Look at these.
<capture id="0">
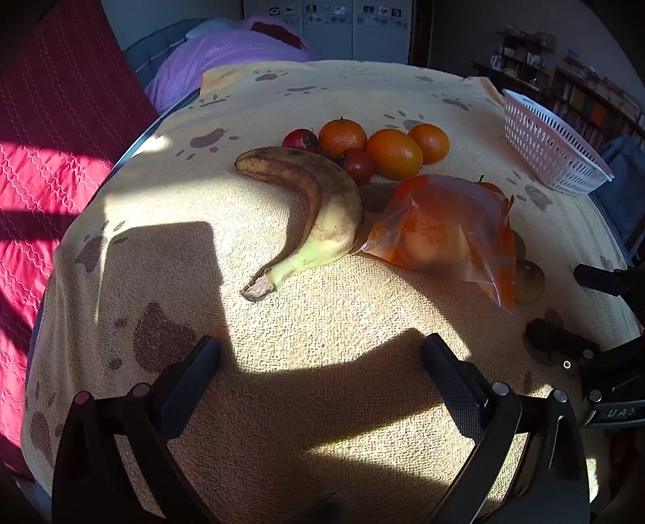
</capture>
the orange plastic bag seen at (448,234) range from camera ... 10 cm
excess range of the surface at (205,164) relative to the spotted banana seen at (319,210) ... 7 cm
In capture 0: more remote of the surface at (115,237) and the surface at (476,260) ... the surface at (115,237)
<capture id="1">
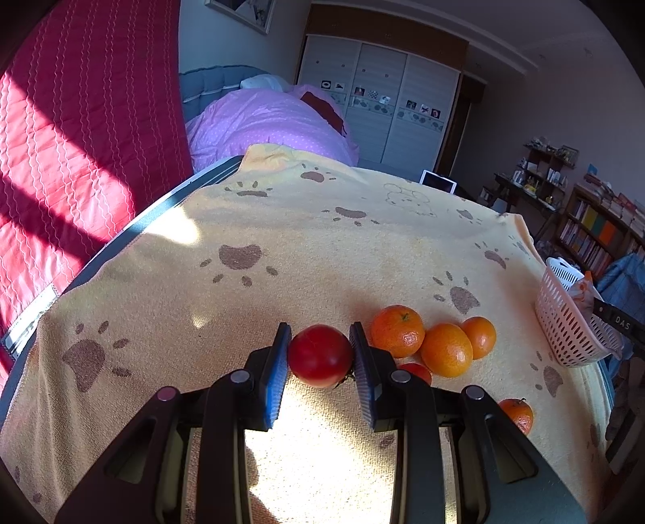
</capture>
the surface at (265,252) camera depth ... 24 cm
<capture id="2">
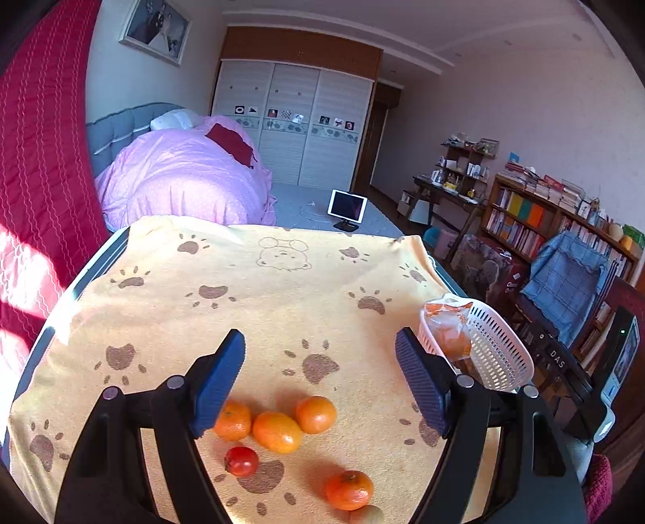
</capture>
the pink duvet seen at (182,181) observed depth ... 87 cm
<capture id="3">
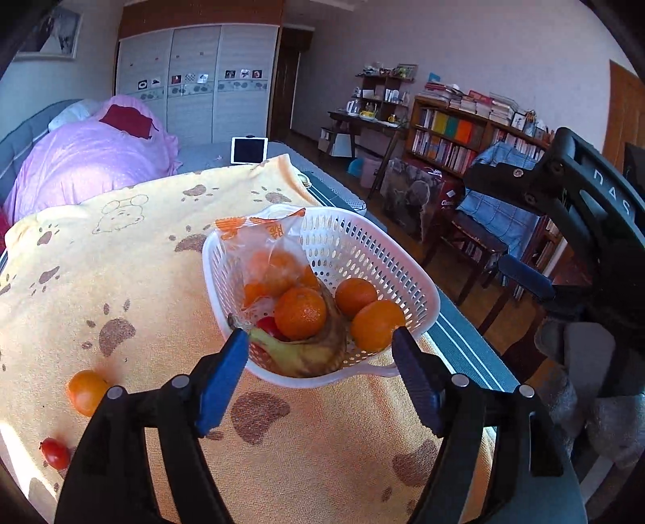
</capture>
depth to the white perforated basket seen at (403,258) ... 22 cm
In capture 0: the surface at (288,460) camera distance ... 8 cm
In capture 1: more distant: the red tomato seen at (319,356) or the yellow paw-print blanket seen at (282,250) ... the yellow paw-print blanket
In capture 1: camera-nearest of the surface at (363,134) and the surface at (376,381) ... the surface at (376,381)
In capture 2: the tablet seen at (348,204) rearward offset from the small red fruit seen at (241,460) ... 140 cm
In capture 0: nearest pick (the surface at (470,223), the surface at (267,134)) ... the surface at (470,223)
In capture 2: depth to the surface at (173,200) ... 86 cm
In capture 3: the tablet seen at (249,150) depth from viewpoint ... 131 cm
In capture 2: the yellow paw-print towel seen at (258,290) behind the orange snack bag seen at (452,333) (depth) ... 9 cm
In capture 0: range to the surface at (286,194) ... 17 cm
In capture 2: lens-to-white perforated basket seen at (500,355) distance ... 28 cm
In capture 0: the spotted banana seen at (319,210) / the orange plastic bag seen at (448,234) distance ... 7 cm
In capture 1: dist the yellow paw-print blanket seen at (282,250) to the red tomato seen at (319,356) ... 16 cm
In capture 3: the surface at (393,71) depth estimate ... 205 cm
